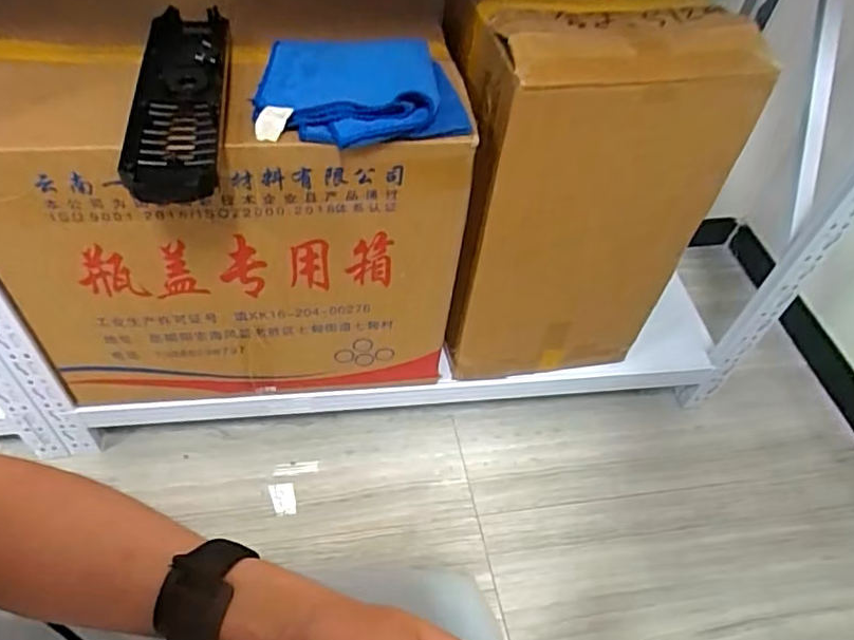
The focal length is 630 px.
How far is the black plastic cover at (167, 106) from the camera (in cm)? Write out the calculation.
Opposite edges: (173, 6), (153, 205)
Real span: about 22.3 cm
Apparent span = sqrt((173 - 153)^2 + (205 - 6)^2) = 200 px
Distance from the camera = focal length * real span / apparent span = 630 * 22.3 / 200 = 70.2 cm
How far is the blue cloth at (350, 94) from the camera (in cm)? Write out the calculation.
Opposite edges: (253, 107), (464, 105)
Real span: about 25.3 cm
Apparent span = sqrt((464 - 253)^2 + (107 - 105)^2) = 211 px
Distance from the camera = focal length * real span / apparent span = 630 * 25.3 / 211 = 75.5 cm
